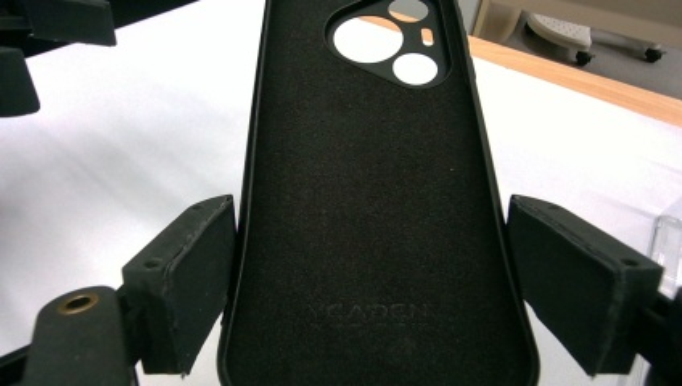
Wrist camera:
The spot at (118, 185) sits 25.2 cm from the camera.
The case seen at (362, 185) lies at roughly 9.6 cm from the camera.
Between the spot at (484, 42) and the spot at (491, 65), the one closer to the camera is the spot at (491, 65).
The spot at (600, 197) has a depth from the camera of 25.1 cm.
